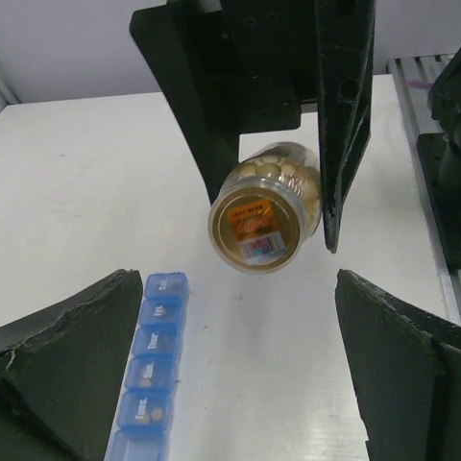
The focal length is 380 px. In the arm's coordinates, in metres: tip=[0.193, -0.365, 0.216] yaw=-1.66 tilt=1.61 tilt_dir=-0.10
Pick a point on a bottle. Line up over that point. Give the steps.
Bottle: at (264, 206)
Where the gripper would land: (280, 423)
Offset right in the picture ≈ 0.014 m (as if seen from straight overhead; perspective puts the point's pixel left of the landing spot)
Offset up in the picture ≈ 0.019 m
Picture right, in the arm's axes = (cos(yaw), sin(yaw)) = (cos(-1.66), sin(-1.66)) = (-0.089, -0.996)
Picture up, in the arm's axes = (-sin(yaw), cos(yaw)) = (0.996, -0.089)
Move = offset right × picture right + offset up × picture up = 0.014 × (-0.089, -0.996) + 0.019 × (0.996, -0.089) = (0.018, -0.016) m
Target = tip + move = (0.193, -0.365) + (0.018, -0.016) = (0.211, -0.381) m
Length of the move = √(0.018² + (-0.016)²) = 0.024 m
Already lined up (within 0.02 m)? 0.024 ≥ 0.02, so no
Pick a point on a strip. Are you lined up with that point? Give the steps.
Strip: at (154, 376)
Where the gripper would land: (280, 423)
Offset right in the picture ≈ -0.100 m
Offset up in the picture ≈ 0.034 m
Picture right, in the arm's axes = (cos(yaw), sin(yaw)) = (cos(-1.66), sin(-1.66)) = (-0.089, -0.996)
Picture up, in the arm's axes = (-sin(yaw), cos(yaw)) = (0.996, -0.089)
Move = offset right × picture right + offset up × picture up = -0.100 × (-0.089, -0.996) + 0.034 × (0.996, -0.089) = (0.043, 0.097) m
Target = tip + move = (0.193, -0.365) + (0.043, 0.097) = (0.236, -0.268) m
Length of the move = √(0.043² + 0.097²) = 0.106 m
Lined up (within 0.02 m)? 0.106 ≥ 0.02, so no
